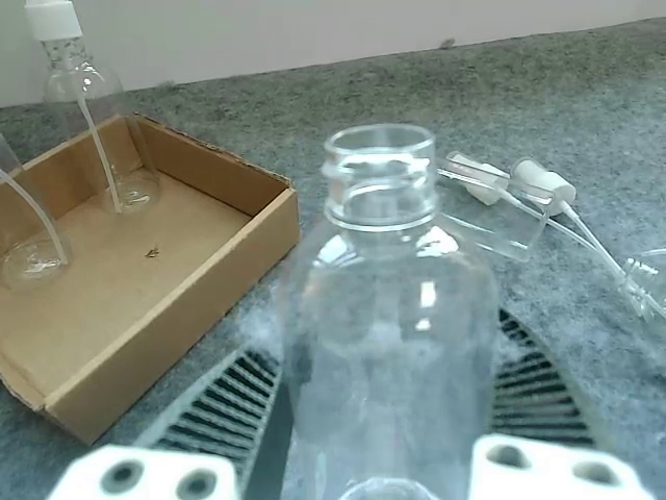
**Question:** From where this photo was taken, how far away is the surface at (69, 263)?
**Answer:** around 0.276 m

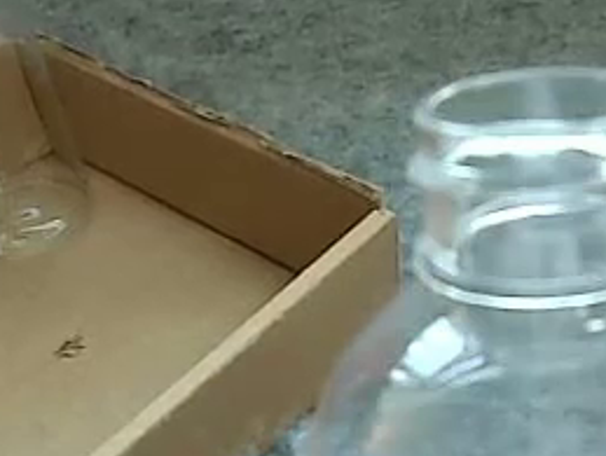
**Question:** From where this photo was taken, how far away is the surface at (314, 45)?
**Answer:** around 0.394 m

